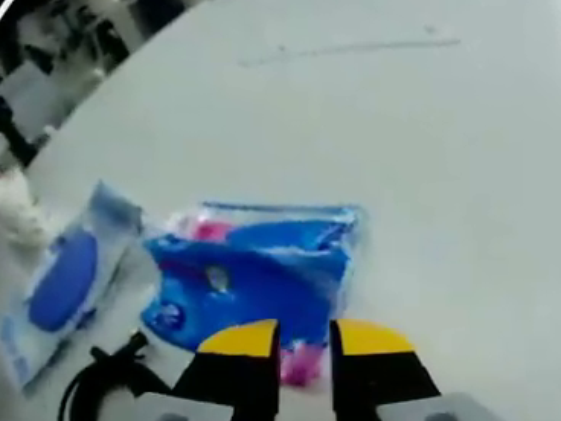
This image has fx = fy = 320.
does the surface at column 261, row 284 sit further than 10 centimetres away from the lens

yep

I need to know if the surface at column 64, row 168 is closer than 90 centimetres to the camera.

yep

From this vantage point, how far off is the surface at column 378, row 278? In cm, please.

around 17.4 centimetres

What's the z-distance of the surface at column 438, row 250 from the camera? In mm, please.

around 170 millimetres

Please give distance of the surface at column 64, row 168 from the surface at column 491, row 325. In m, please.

around 0.543 metres

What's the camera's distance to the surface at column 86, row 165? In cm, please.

around 39.4 centimetres

